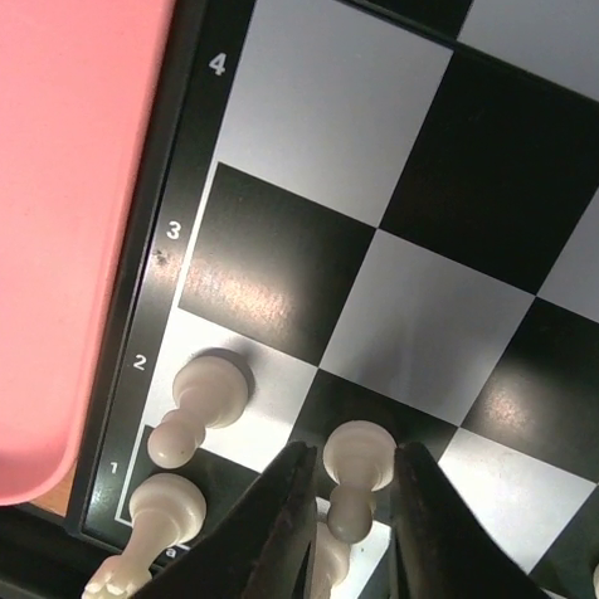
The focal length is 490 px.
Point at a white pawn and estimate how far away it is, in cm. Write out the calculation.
Pixel: (209, 388)
Opposite edges: (147, 446), (238, 369)
Size in the image = √((238 − 147)² + (446 − 369)²) = 119 px
Physical size ≈ 2.3 cm
Distance = focal length × physical size / size in the image = 490 × 2.3 / 119 = 9.5 cm
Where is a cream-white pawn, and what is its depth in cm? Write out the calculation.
Pixel: (360, 448)
Opposite edges: (359, 420), (359, 541)
Size in the image = 541 − 420 = 121 px
Physical size ≈ 2.4 cm
Distance = focal length × physical size / size in the image = 490 × 2.4 / 121 = 9.7 cm
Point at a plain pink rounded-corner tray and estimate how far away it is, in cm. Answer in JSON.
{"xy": [55, 73], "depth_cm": 9.9}
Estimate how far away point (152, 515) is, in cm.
10.9
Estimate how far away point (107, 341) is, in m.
0.109
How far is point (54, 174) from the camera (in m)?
0.107
